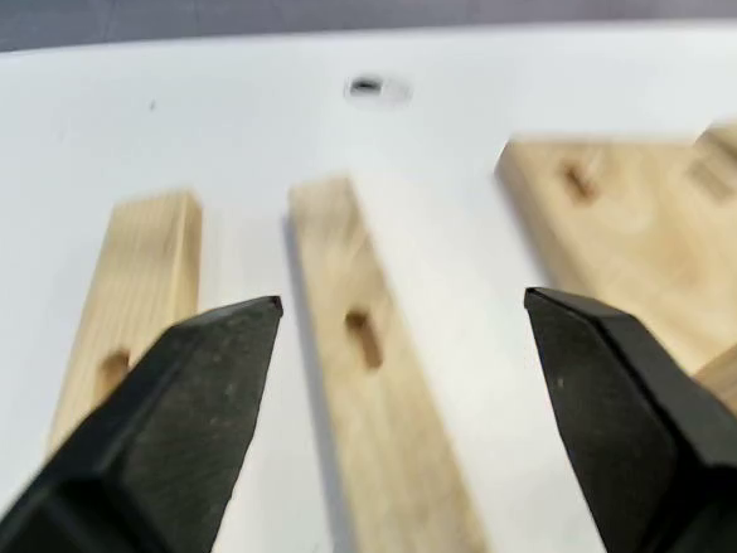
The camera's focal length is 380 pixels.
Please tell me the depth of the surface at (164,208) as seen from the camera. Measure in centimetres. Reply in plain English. The estimated depth of the surface at (164,208) from the camera is 21.6 centimetres.
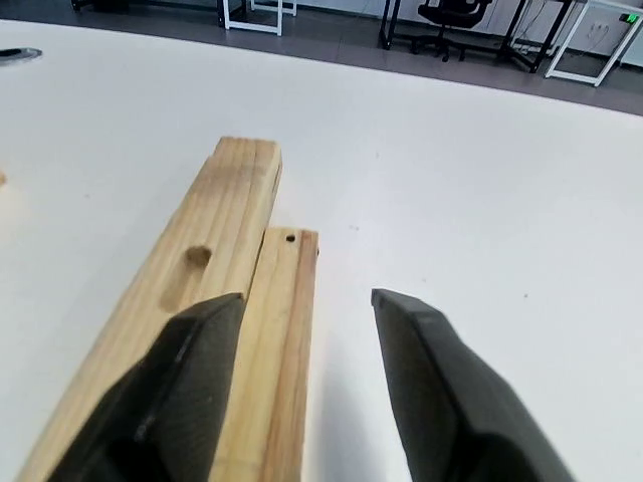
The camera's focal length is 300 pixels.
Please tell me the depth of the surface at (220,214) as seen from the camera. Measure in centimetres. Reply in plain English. The estimated depth of the surface at (220,214) from the camera is 13.9 centimetres.
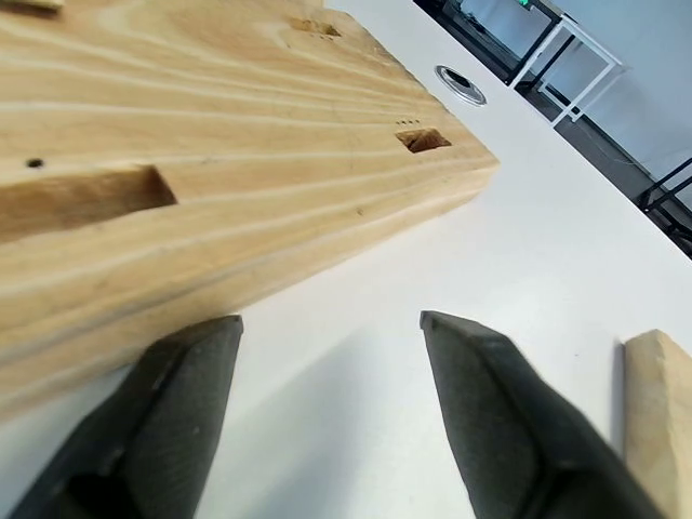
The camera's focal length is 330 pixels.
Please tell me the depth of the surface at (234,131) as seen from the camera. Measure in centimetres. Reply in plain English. The estimated depth of the surface at (234,131) from the camera is 10.7 centimetres.
